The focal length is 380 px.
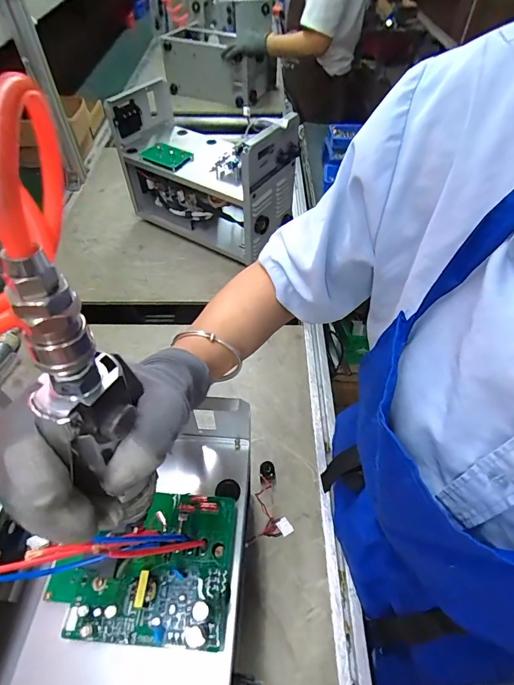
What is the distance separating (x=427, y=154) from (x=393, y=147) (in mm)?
22

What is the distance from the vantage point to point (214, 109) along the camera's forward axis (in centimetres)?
149.1

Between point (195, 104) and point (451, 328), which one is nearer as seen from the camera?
point (451, 328)

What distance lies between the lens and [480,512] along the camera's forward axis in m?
0.25

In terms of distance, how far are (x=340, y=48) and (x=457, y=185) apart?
1406 mm

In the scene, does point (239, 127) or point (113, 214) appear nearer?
point (113, 214)

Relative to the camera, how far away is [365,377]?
0.33 metres

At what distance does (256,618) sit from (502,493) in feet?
1.27

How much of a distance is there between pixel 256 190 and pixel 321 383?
15.24 inches

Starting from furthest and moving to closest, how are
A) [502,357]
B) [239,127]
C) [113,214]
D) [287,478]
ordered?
[239,127] → [113,214] → [287,478] → [502,357]

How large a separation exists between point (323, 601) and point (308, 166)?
1058mm

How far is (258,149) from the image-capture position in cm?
67.3

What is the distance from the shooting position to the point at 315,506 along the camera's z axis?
1.825ft

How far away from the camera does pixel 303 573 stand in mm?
507

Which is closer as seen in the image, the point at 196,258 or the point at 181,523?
the point at 181,523

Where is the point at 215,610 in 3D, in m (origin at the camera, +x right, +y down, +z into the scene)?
(-0.036, 0.229, 0.321)

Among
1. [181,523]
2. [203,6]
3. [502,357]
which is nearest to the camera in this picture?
[502,357]

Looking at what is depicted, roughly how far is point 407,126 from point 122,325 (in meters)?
0.65

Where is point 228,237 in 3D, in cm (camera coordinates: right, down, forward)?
(-6.8, -24.9, 89.4)

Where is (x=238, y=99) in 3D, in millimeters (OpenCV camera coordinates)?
(-71, -936, 1448)

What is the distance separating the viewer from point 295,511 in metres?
0.55

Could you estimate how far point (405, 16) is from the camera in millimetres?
2138

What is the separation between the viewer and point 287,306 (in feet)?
1.23
